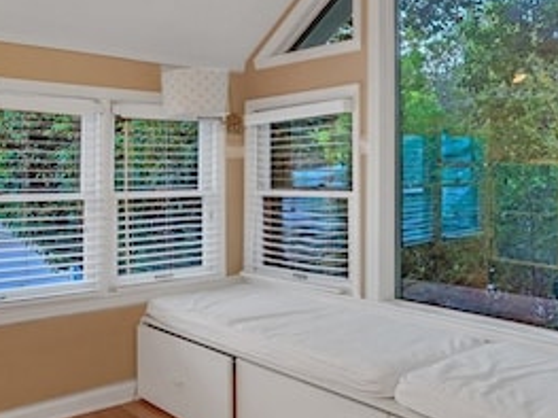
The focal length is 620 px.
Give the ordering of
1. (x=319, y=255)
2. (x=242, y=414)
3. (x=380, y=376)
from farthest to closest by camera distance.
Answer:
(x=319, y=255) > (x=242, y=414) > (x=380, y=376)

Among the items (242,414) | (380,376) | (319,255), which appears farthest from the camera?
(319,255)

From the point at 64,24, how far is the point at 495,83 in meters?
2.26

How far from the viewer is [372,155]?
3.32m

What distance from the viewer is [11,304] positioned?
3484mm

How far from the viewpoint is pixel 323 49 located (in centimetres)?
359

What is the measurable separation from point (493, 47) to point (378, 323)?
1.45 metres

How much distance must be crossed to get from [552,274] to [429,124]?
0.99m

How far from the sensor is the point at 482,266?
2.96m

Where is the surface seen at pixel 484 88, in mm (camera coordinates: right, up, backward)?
(1001, 585, -2898)

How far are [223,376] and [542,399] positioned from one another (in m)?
1.58

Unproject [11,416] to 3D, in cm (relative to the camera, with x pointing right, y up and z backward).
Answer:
(-136, -106, -346)

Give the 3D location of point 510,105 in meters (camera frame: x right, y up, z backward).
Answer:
(1.08, 0.48, -2.78)

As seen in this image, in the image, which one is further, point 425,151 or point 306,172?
point 306,172

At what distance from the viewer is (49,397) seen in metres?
3.59

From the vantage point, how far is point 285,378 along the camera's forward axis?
110 inches

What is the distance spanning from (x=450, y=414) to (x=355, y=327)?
90 cm

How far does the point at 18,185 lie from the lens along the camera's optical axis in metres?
3.51

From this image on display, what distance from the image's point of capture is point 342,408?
252 cm

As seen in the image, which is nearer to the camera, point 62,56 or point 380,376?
point 380,376

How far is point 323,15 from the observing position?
3.77 metres

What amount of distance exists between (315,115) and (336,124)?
138 mm

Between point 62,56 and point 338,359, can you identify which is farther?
point 62,56
